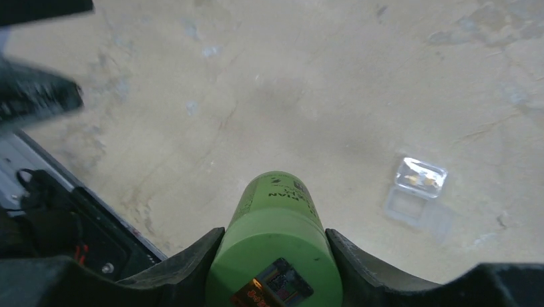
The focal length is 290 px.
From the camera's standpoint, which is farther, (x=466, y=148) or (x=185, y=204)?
(x=185, y=204)

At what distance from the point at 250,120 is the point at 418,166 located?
0.597 ft

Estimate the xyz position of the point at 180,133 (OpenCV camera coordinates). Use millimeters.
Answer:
(-112, -25, 361)

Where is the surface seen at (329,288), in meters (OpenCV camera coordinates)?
(0.020, 0.046, 0.098)

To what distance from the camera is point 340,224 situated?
11.83 inches

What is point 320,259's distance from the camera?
3.81 inches

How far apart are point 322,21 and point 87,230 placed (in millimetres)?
400

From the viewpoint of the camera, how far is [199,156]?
0.353 m

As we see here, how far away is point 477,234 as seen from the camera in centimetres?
26.0

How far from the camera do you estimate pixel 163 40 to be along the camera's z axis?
1.197 feet

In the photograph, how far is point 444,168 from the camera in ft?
0.878

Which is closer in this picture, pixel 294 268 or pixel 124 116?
pixel 294 268

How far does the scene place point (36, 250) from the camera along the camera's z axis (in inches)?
13.36

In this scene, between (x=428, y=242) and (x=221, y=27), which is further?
(x=221, y=27)

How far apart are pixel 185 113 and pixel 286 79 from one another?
132 mm

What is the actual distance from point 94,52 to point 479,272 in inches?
18.90

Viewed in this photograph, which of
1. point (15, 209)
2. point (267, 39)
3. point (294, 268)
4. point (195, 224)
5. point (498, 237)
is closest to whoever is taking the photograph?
point (294, 268)

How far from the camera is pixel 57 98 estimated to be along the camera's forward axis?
0.335ft

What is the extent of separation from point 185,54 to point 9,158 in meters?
0.344

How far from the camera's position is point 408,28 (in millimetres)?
275

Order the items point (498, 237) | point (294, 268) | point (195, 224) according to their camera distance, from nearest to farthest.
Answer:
point (294, 268) < point (498, 237) < point (195, 224)

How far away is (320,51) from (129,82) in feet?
0.821

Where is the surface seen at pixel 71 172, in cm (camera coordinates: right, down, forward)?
(-28.9, 2.8, 42.1)
